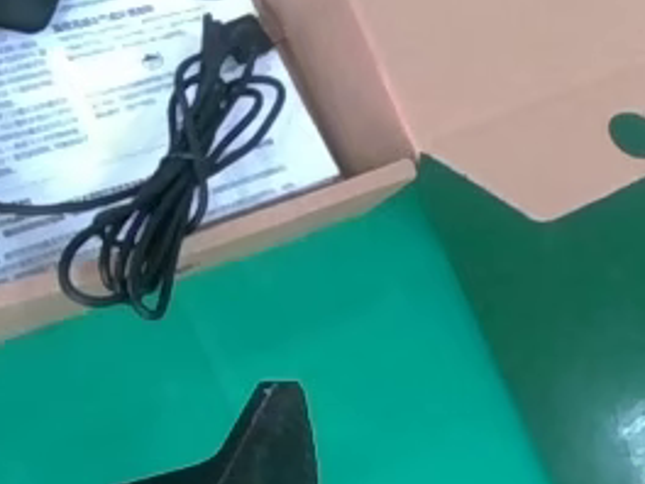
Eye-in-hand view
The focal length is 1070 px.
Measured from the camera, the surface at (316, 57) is 43.7 cm away.
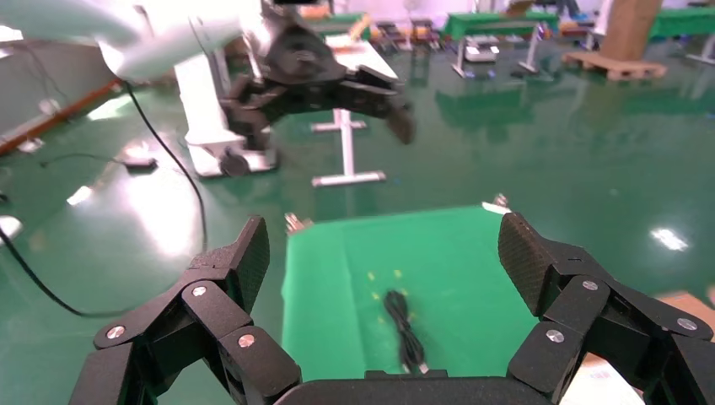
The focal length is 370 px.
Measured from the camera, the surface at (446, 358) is 62.7 cm away.
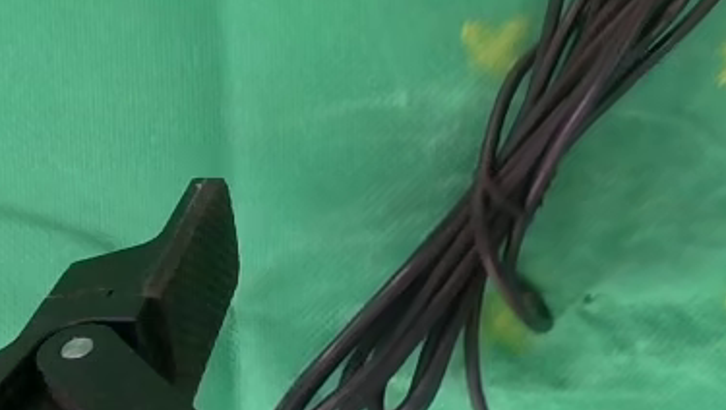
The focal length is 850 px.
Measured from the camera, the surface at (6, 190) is 18.5 cm away.
